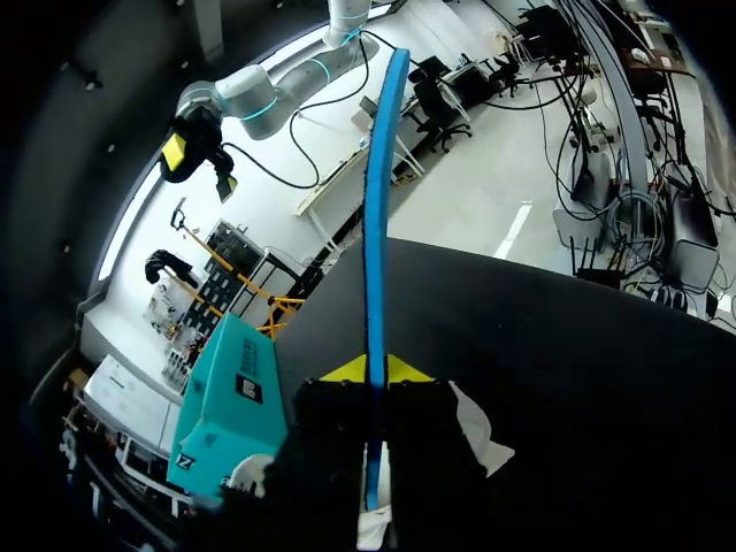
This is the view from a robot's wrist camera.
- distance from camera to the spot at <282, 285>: 306 centimeters.
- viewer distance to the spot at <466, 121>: 282 centimeters.
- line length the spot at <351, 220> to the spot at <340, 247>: 44 centimeters.
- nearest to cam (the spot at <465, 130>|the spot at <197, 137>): The spot at <197, 137>.
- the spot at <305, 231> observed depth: 297 centimeters.
